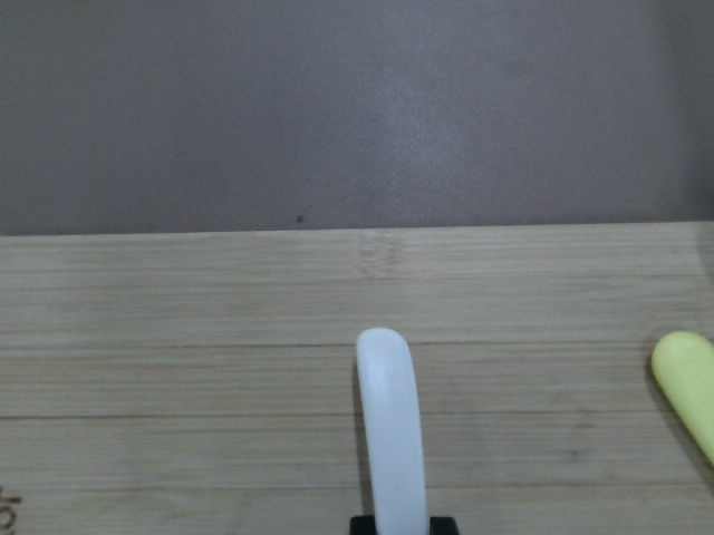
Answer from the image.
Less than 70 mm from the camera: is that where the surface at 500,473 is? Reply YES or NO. NO
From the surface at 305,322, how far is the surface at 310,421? 33 mm
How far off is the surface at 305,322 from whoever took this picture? 176 mm
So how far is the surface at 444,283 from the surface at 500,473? 63 mm
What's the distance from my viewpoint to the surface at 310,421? 168 mm
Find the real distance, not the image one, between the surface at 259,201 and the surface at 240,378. 71 mm
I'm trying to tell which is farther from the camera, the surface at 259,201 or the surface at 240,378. The surface at 259,201
